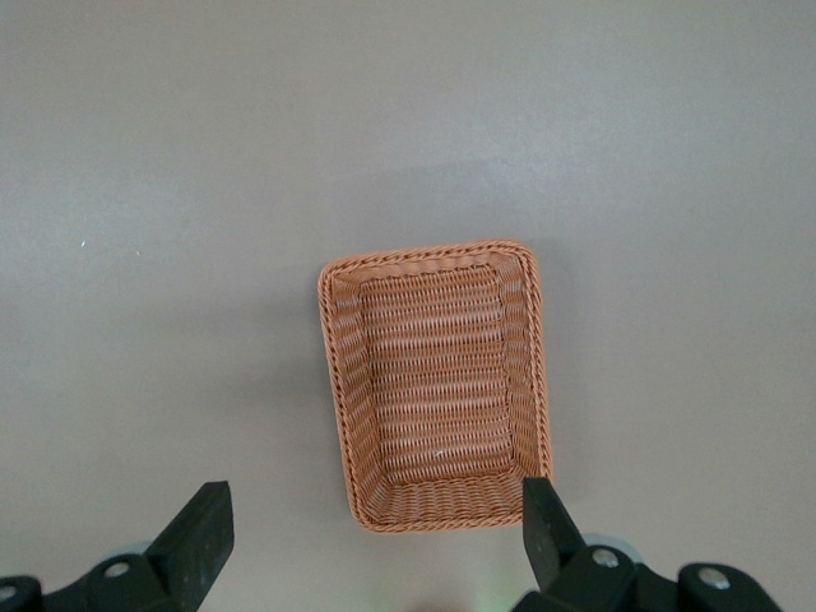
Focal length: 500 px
how far sideways is the reddish-brown wicker basket at pixel [435, 343] from the tool tip
Use centimeters. Answer in a sentence. -> Centering the tool tip on the reddish-brown wicker basket at pixel [435, 343] calls for a sideways translation of 4.5 cm to the right.
